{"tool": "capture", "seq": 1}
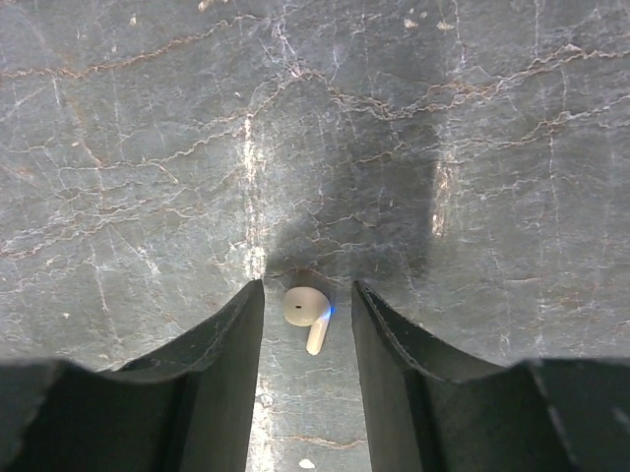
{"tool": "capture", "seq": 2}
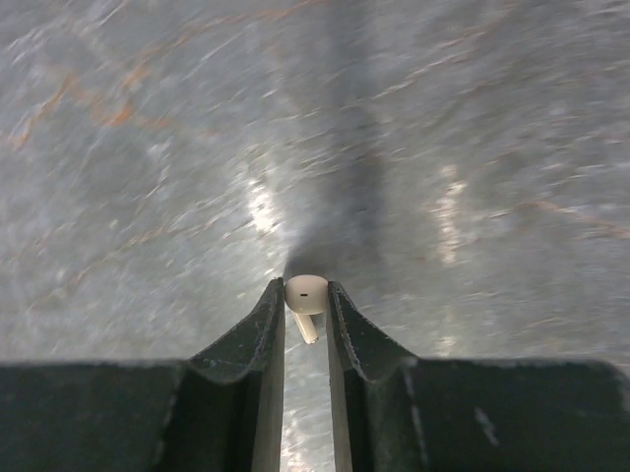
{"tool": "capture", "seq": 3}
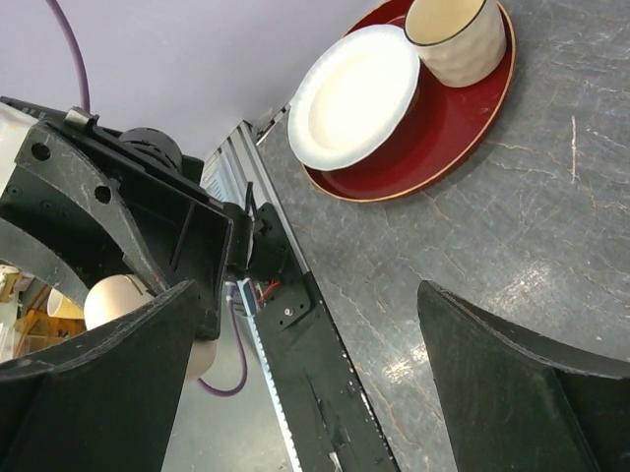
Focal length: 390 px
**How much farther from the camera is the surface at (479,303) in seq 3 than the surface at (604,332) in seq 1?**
23.2cm.

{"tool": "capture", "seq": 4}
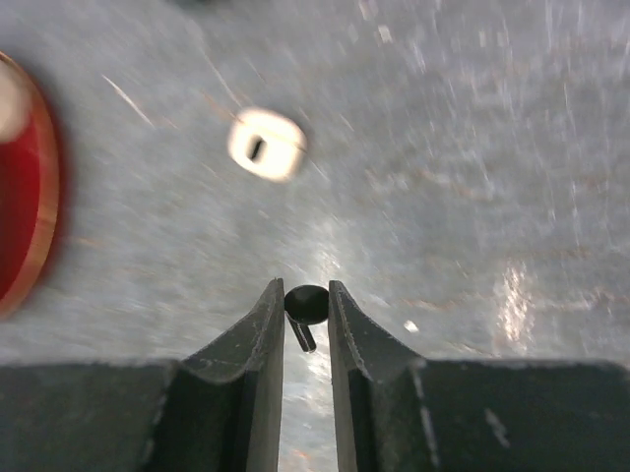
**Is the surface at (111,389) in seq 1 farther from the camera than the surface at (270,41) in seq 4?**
Nope.

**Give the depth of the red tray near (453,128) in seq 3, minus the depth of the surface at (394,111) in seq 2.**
30.2cm.

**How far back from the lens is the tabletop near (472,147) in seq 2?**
About 13.7cm.

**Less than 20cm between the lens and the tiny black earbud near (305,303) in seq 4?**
Yep.

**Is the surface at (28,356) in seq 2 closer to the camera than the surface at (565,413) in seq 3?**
Nope.

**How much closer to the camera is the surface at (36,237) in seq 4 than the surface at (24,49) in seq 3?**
16.9cm.

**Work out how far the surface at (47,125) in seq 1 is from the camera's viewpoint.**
About 15.2cm.

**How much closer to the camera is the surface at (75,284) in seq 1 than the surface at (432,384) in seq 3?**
20.5cm.

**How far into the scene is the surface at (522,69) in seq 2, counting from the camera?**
About 12.8cm.

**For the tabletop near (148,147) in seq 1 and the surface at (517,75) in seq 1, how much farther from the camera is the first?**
About 2.8cm.

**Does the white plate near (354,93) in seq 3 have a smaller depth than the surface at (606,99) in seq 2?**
Nope.

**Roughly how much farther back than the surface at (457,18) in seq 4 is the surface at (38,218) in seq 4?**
About 10.3cm.

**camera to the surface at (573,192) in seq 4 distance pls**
About 22.7cm.

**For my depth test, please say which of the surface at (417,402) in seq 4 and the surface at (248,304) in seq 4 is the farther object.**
The surface at (248,304) in seq 4.

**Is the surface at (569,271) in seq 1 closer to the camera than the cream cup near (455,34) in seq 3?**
Yep.

